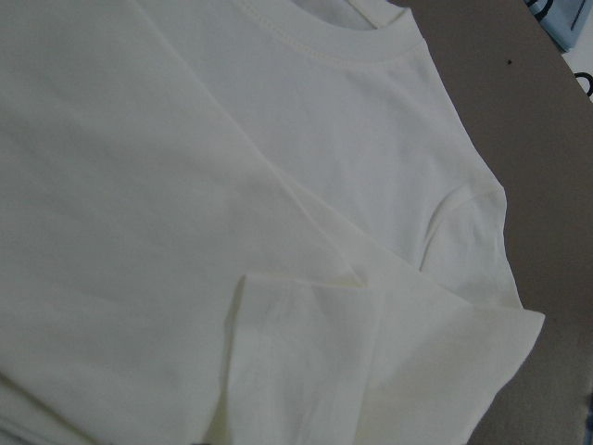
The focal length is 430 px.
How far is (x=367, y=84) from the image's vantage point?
259mm

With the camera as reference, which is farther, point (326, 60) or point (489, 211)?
point (489, 211)

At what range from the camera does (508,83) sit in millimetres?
348

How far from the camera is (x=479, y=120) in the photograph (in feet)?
1.043

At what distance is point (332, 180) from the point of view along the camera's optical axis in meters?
0.233

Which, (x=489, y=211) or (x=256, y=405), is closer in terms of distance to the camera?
(x=256, y=405)

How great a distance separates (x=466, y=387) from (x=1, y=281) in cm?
22.6

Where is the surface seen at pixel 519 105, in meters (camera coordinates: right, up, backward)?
(0.183, 0.096, -0.353)

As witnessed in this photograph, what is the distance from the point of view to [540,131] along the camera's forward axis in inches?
14.39

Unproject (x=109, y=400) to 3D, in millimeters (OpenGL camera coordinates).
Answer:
(-69, -66, -157)

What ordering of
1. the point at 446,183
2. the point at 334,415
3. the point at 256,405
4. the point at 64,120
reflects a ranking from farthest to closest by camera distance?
the point at 446,183
the point at 334,415
the point at 256,405
the point at 64,120

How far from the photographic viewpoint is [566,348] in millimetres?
336

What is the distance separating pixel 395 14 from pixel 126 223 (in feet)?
0.729

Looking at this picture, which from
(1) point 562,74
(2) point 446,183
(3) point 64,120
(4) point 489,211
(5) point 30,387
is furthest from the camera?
(1) point 562,74

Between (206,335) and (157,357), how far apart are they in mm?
21

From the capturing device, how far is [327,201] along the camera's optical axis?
9.03 inches

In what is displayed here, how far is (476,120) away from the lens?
31.7 centimetres

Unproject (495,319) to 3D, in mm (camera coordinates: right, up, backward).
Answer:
(121, -60, -262)

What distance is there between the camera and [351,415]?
8.48 inches

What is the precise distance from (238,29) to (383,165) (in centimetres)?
11.0

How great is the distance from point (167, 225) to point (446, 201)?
7.27 inches

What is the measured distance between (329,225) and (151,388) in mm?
114

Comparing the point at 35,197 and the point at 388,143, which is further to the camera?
the point at 388,143
